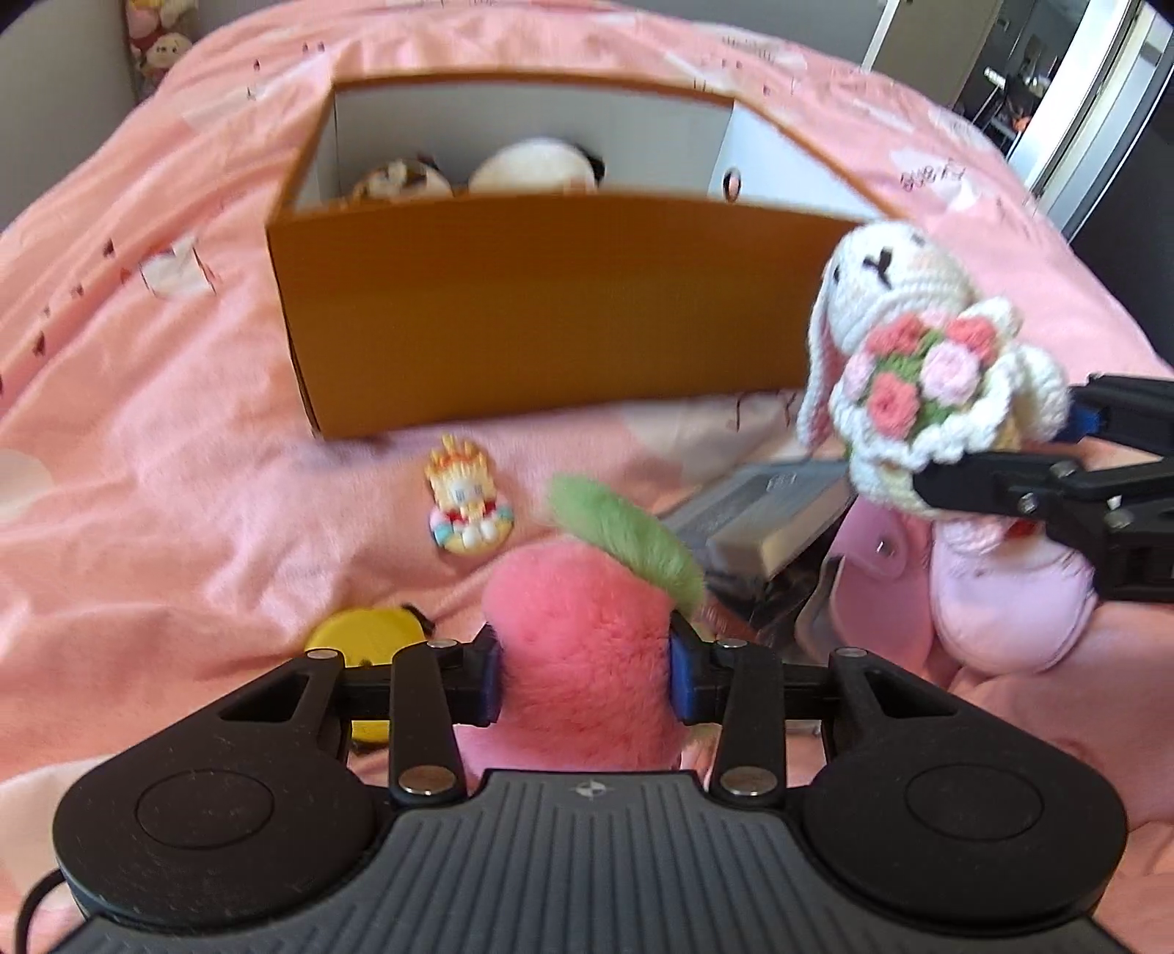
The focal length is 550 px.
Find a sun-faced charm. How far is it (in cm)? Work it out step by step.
Position in the image: (470, 518)
Edges: (465, 441), (474, 554)
Size in pixels = √((474 - 465)² + (554 - 441)²) = 113 px
Actual size ≈ 5.0 cm
Distance from the camera = focal length × actual size / size in pixels = 550 × 5.0 / 113 = 24.3 cm
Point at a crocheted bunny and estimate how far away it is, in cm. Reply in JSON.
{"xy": [923, 372], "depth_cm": 13.1}
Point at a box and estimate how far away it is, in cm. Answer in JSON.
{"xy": [467, 306], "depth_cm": 19.7}
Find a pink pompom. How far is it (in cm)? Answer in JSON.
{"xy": [580, 627], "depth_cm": 12.3}
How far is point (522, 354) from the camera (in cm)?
22.6
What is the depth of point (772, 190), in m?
0.34
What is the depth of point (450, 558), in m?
0.23
